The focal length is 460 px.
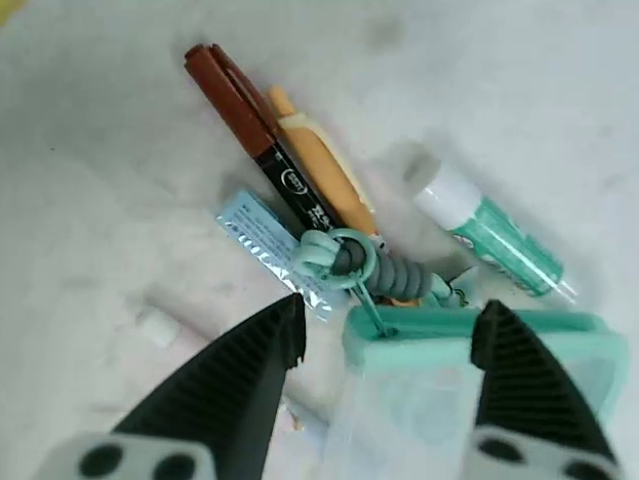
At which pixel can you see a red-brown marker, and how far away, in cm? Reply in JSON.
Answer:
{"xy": [246, 123], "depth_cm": 16.7}

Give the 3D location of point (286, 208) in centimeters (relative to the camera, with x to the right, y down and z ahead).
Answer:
(-1.3, -1.3, 18.5)

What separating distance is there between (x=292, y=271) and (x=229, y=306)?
0.035 m

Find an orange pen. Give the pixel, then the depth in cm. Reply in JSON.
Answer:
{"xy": [319, 168], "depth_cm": 17.6}

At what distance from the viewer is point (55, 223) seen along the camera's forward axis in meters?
0.178

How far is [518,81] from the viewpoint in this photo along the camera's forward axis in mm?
185

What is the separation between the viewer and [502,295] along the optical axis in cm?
20.8

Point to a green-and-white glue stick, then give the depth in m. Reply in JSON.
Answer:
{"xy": [491, 241], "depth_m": 0.183}

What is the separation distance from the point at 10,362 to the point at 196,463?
0.158 metres

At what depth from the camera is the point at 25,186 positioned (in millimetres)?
173

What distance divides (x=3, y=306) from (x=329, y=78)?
154 mm

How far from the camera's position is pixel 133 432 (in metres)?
0.081

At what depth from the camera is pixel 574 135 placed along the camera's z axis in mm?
193

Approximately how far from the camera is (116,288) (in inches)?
7.33

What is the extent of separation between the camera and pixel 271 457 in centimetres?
21.5

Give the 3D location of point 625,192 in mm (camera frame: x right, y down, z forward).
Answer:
(135, -21, 202)

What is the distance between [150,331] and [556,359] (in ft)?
0.481

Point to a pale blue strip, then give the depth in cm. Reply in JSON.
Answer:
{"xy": [268, 251], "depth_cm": 17.5}
